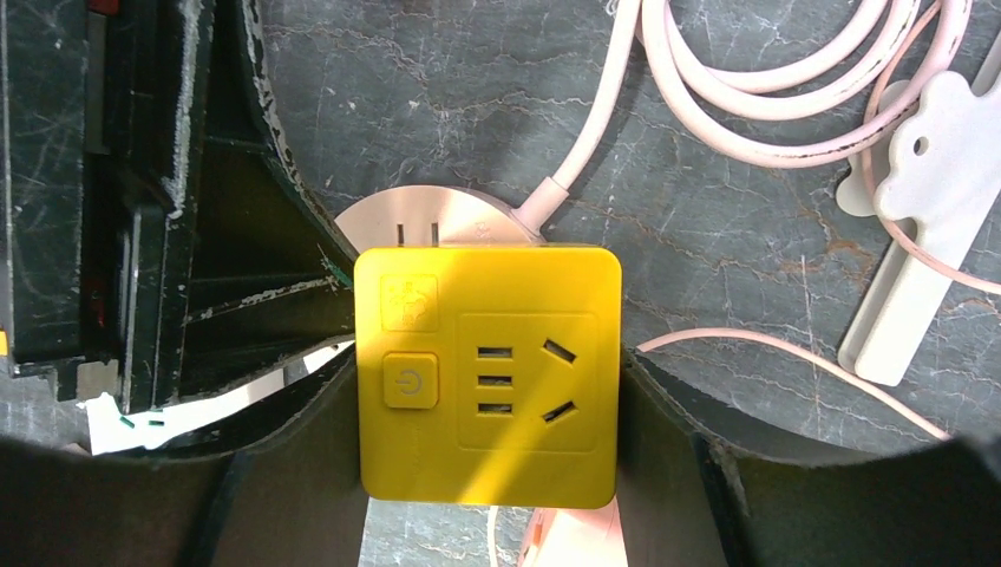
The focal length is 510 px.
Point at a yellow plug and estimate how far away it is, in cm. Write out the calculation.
Location: (488, 321)
Opposite edges: (358, 370), (618, 378)
Span in the image = √((618 - 358)² + (378 - 370)²) = 260 px
True span ≈ 5.7 cm
Depth = focal length · true span / span in the image = 510 · 5.7 / 260 = 11.2 cm
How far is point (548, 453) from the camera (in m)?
0.113
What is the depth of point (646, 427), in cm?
10.2
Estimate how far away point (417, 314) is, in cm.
11.2
